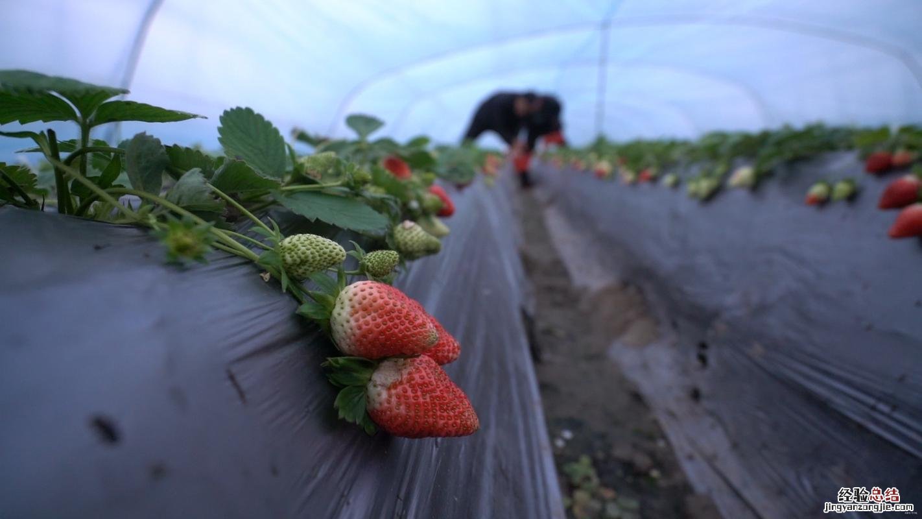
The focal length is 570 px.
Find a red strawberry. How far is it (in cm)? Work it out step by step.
Location: (400, 396)
Opposite edges: (328, 378), (480, 420)
Span in the image = sqrt((480 - 328)^2 + (420 - 378)^2) = 158 px
Actual span ≈ 5.5 cm
Distance = focal length * actual span / span in the image = 570 * 5.5 / 158 = 19.8 cm
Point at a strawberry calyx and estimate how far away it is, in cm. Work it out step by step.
Location: (351, 388)
Opposite edges: (344, 357), (367, 433)
Span in the image = sqrt((367 - 344)^2 + (433 - 357)^2) = 79 px
Actual span ≈ 2.8 cm
Distance = focal length * actual span / span in the image = 570 * 2.8 / 79 = 20.2 cm
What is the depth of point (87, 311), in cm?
15.3
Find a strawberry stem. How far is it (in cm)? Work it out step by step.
Location: (238, 207)
Opposite edges: (205, 183), (271, 231)
Span in the image = sqrt((271 - 205)^2 + (231 - 183)^2) = 82 px
Actual span ≈ 2.9 cm
Distance = focal length * actual span / span in the image = 570 * 2.9 / 82 = 20.2 cm
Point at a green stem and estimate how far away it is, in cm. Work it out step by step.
Location: (187, 215)
Opposite edges: (108, 189), (257, 257)
Span in the image = sqrt((257 - 108)^2 + (257 - 189)^2) = 164 px
Actual span ≈ 5.5 cm
Distance = focal length * actual span / span in the image = 570 * 5.5 / 164 = 19.1 cm
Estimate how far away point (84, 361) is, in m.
0.14
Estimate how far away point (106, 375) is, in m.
0.14
